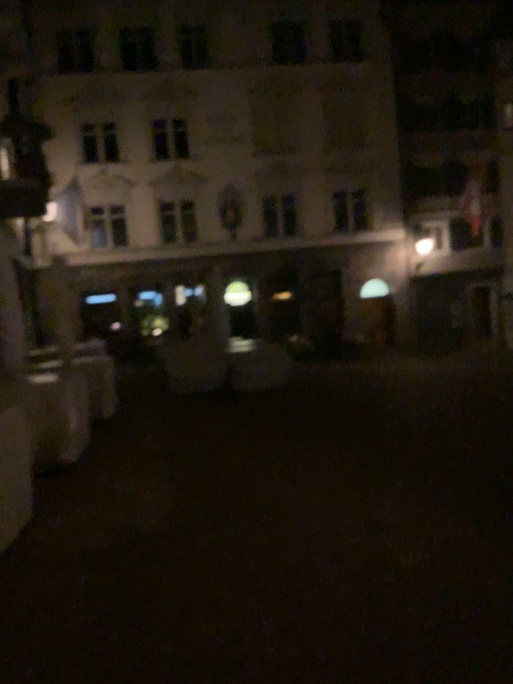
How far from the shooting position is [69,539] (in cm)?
394

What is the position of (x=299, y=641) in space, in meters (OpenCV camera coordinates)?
(0.21, 1.44, 2.71)

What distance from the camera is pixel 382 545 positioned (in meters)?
3.85

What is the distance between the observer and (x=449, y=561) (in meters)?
3.62

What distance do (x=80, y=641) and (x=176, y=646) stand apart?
47 centimetres

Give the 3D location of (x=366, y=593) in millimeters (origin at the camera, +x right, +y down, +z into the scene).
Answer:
(606, 1416, 3170)

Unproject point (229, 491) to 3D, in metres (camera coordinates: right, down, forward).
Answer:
(-0.21, 1.32, 4.87)

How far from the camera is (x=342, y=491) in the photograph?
4906 millimetres

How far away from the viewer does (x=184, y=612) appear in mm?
2980

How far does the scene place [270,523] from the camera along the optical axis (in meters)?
4.18

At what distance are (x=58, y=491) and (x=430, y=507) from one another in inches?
121

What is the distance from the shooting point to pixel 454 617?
9.64 feet

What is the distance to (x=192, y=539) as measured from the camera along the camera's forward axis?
12.8 ft

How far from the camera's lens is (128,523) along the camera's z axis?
13.7 ft
